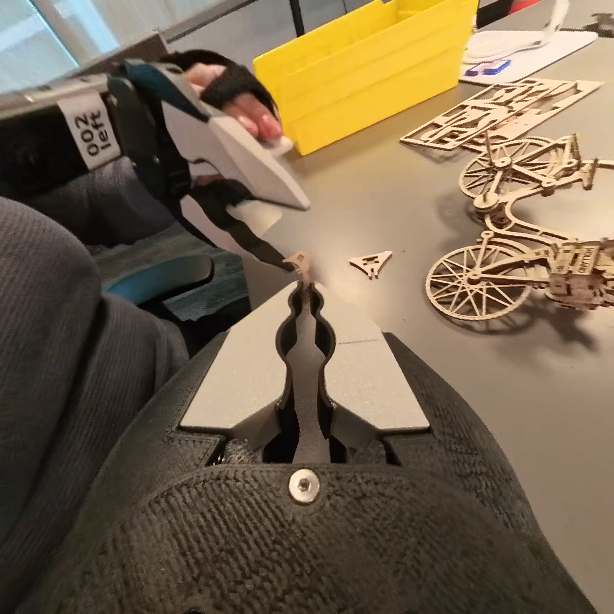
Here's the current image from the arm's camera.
Question: The wooden bicycle model located at (x=482, y=286) to the yellow bin located at (x=365, y=66), how far?
Answer: 34.4 cm

Question: The spot at (x=265, y=225) to the spot at (x=106, y=415), how far?
Answer: 19.6 cm

Question: The spot at (x=501, y=171) to the spot at (x=529, y=319), how far?
Answer: 13.2 cm

Question: The spot at (x=150, y=40) to the spot at (x=93, y=193), how far?
Answer: 248.5 cm

Question: Is the yellow bin located at (x=365, y=66) farther from the camera than the wooden bicycle model located at (x=482, y=286)? Reply YES or NO.
Answer: YES

Question: How much further from the lens than the spot at (x=106, y=415) is the spot at (x=93, y=193)?
Answer: 10.2 cm

Question: Need the farther of the spot at (x=101, y=338) and the spot at (x=265, y=225) from the camera.
Answer: the spot at (x=101, y=338)

Question: Seen from the camera, which is farther off, the spot at (x=501, y=171) or the spot at (x=150, y=40)?
Answer: the spot at (x=150, y=40)

